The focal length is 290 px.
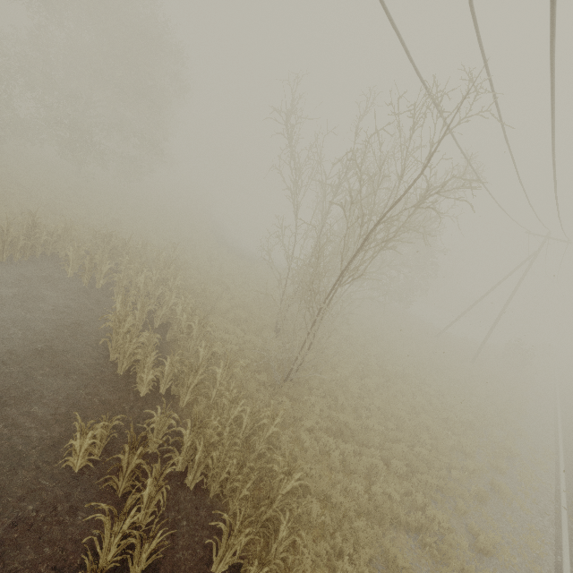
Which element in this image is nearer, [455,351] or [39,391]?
[39,391]

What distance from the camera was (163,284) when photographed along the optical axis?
14414 mm

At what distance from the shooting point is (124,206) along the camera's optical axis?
983 inches

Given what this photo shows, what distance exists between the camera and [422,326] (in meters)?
29.1

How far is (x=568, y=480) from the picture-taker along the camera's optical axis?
1357 cm

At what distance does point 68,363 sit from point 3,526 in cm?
444

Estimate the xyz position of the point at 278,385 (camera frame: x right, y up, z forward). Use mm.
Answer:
(-295, -3836, 11109)

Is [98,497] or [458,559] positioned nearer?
[98,497]

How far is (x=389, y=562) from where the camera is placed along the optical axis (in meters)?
6.84

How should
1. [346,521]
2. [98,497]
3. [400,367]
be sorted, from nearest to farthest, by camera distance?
[98,497]
[346,521]
[400,367]

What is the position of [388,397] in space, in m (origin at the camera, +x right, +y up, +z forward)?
(4.97, -5.45, 14.00)

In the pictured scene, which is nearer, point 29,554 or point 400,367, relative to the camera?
point 29,554

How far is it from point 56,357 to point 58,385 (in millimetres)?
1199

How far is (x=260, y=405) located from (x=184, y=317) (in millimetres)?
4436

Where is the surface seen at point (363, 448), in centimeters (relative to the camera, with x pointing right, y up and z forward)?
(271, -572, 1013)

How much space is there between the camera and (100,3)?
873 inches

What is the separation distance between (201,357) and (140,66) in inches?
975

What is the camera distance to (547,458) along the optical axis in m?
15.0

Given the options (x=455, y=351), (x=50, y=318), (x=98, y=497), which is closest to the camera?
(x=98, y=497)

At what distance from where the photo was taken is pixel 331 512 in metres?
7.49

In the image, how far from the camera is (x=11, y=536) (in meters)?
5.02
